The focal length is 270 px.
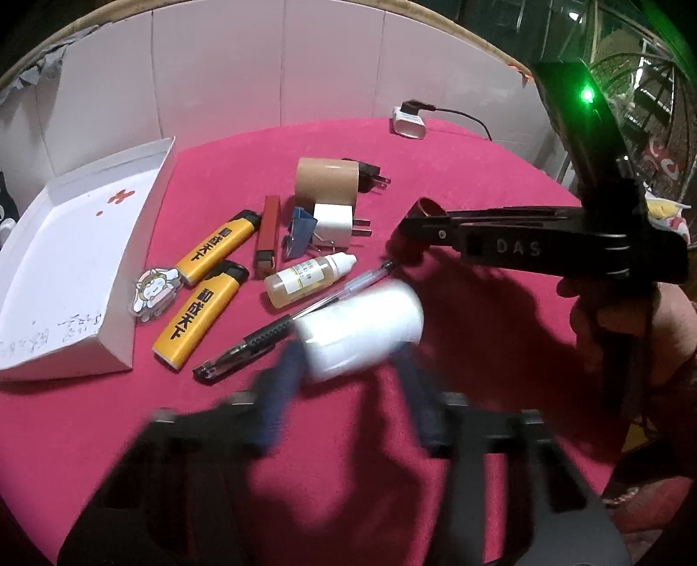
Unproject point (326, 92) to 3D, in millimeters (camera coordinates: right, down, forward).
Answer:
(-32, -335, 379)

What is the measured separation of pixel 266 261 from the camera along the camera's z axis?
0.167 meters

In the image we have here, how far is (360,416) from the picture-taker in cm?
12.5

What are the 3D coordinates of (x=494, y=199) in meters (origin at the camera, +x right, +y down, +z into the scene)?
(0.188, -0.108, 0.291)

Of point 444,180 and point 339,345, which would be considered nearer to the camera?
point 339,345

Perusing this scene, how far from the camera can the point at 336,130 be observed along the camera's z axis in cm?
38.7

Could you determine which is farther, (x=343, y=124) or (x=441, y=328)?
(x=343, y=124)

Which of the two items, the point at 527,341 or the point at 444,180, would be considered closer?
the point at 527,341

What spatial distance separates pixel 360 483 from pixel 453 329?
10.9cm

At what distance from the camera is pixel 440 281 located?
7.51 inches

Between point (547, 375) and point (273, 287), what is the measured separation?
0.194m

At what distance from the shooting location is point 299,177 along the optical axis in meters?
0.188

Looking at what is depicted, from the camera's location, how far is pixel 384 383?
13.8 centimetres

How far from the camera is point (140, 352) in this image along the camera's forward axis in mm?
128

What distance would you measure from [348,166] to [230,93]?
11.01 inches

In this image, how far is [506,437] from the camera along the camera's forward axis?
0.060m

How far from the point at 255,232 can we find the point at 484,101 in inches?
31.46

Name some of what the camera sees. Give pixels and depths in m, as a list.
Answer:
- dropper bottle (305,278): 0.157 m
